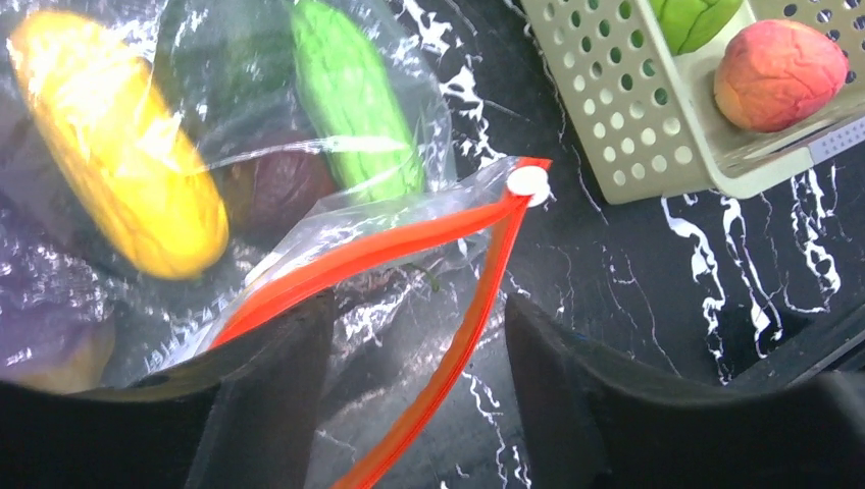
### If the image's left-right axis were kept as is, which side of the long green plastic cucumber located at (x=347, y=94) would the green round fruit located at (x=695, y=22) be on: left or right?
right

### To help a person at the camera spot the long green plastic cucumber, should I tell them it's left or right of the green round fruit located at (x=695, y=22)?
left

